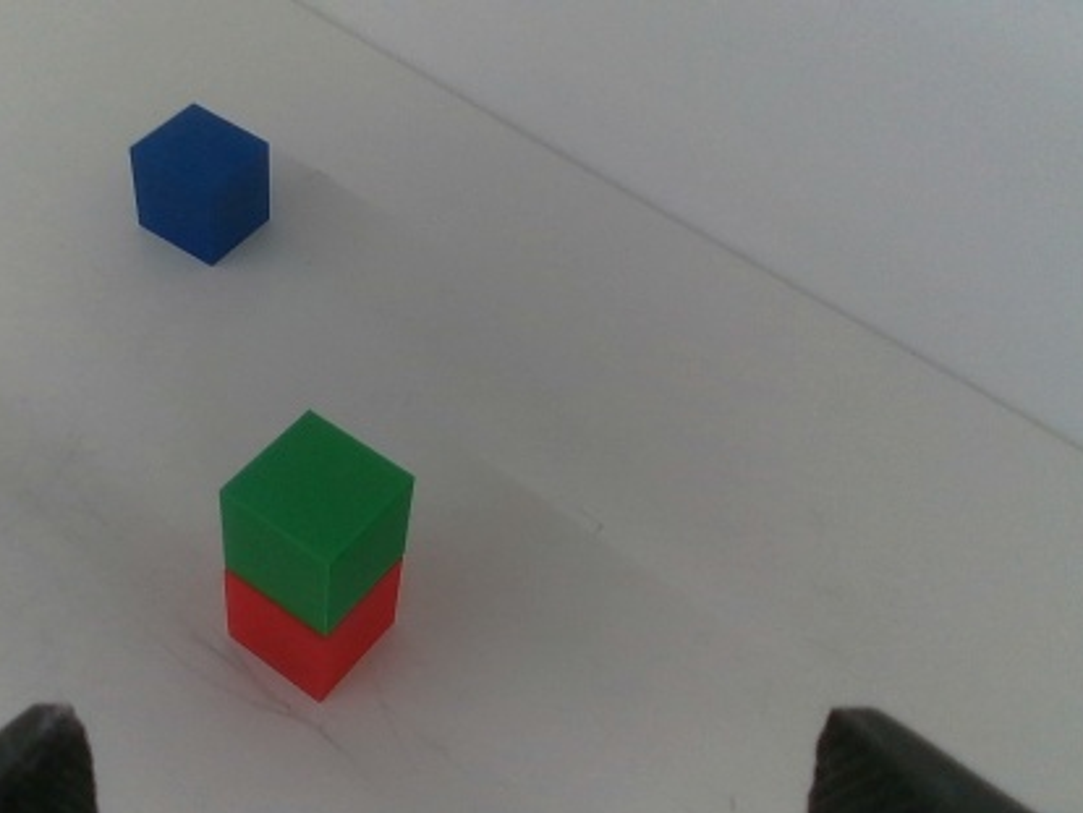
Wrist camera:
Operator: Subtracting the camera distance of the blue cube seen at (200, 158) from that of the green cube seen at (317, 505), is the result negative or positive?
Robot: negative
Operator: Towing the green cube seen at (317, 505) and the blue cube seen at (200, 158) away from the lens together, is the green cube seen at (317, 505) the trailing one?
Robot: yes
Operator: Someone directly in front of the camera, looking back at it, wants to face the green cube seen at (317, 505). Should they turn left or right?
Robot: right
